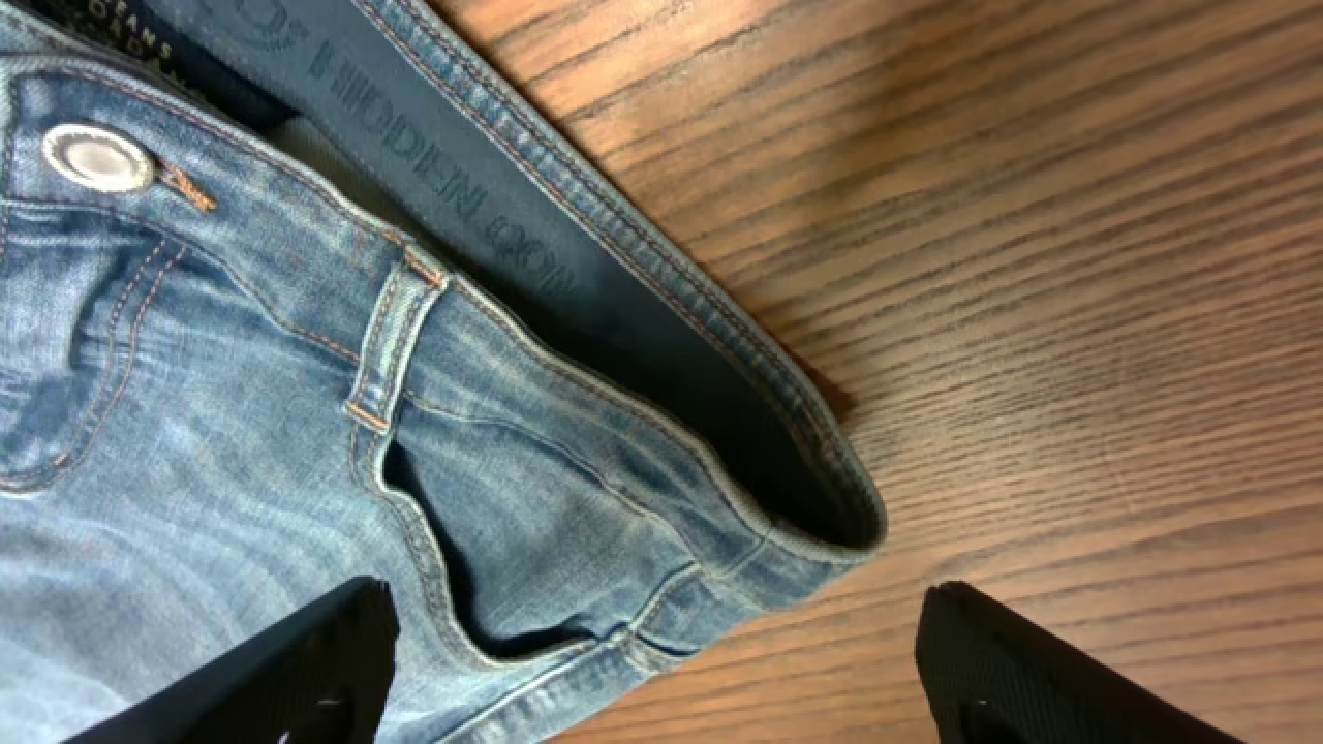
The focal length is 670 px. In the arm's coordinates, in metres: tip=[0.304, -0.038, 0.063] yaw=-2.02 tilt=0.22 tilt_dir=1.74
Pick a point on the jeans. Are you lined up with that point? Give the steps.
Jeans: at (379, 364)
Spot straight below the gripper: (711, 369)
Error right in the picture: about -0.080 m
Error up in the picture: about -0.005 m
Picture right, in the arm's axes = (cos(yaw), sin(yaw)) = (cos(-2.02), sin(-2.02)) = (-0.434, -0.901)
Picture up, in the arm's axes = (-sin(yaw), cos(yaw)) = (0.901, -0.434)
Move = error right * picture right + error up * picture up = -0.080 * (-0.434, -0.901) + (-0.005) * (0.901, -0.434) = (0.030, 0.074) m
New position = tip + move = (0.304, -0.038) + (0.030, 0.074) = (0.334, 0.036) m
Distance to move = sqrt(0.030^2 + 0.074^2) = 0.080 m
Lined up (within 0.02 m)? 0.080 >= 0.02, so no
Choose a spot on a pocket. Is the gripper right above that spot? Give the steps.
Pocket: at (85, 261)
Spot straight below the gripper: (711, 369)
Error right in the picture: about -0.156 m
Error up in the picture: about 0.015 m
Picture right, in the arm's axes = (cos(yaw), sin(yaw)) = (cos(-2.02), sin(-2.02)) = (-0.434, -0.901)
Picture up, in the arm's axes = (-sin(yaw), cos(yaw)) = (0.901, -0.434)
Move = error right * picture right + error up * picture up = -0.156 * (-0.434, -0.901) + 0.015 * (0.901, -0.434) = (0.081, 0.134) m
New position = tip + move = (0.304, -0.038) + (0.081, 0.134) = (0.385, 0.096) m
Distance to move = sqrt(0.081^2 + 0.134^2) = 0.157 m
Lined up (within 0.02 m)? 0.157 >= 0.02, so no
